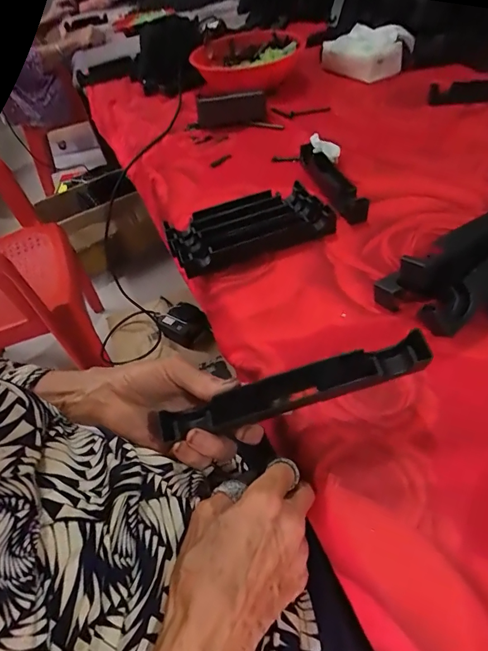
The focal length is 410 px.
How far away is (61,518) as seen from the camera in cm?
23.9

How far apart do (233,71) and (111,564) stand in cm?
87.0

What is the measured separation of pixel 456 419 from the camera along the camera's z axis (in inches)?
12.36

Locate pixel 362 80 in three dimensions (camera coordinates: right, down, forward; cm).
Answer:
(24.4, -50.5, 84.5)

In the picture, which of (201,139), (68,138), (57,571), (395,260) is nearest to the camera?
(57,571)

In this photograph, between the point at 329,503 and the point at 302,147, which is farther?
the point at 302,147

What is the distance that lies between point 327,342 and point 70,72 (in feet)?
4.80

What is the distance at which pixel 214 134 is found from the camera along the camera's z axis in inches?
29.58

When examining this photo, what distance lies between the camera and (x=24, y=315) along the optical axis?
72.3 centimetres

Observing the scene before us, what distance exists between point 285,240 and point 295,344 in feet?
0.52

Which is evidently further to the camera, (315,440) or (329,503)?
(315,440)

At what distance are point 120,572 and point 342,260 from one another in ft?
1.23

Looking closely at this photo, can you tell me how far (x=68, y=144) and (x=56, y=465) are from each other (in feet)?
6.78

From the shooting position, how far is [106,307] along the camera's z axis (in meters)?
1.29

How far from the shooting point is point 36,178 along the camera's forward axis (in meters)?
1.64

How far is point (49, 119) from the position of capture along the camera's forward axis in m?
1.46

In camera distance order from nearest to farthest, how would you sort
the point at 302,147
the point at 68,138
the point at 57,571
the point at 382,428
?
the point at 57,571 → the point at 382,428 → the point at 302,147 → the point at 68,138

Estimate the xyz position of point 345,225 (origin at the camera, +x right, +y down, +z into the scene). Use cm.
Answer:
(13.1, -12.9, 53.0)

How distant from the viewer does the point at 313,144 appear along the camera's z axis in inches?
24.09

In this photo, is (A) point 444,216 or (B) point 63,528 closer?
(B) point 63,528

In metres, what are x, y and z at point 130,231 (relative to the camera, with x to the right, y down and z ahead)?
(-0.351, -0.291, 1.270)

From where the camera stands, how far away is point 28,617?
0.19m

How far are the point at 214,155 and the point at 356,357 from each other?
20.57 inches
